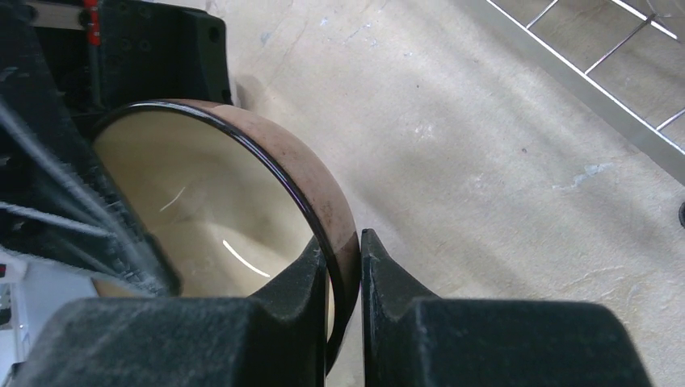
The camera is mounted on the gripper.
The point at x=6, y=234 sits 140 millimeters from the camera.
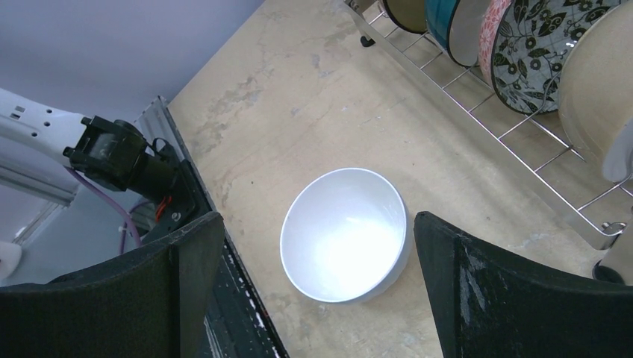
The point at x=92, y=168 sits 409 millimeters from the camera.
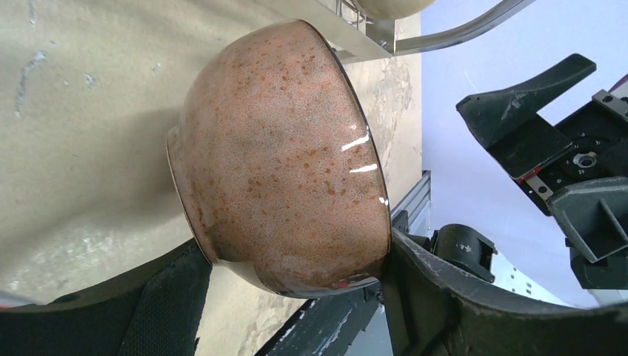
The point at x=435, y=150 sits 715 millimeters from the camera.
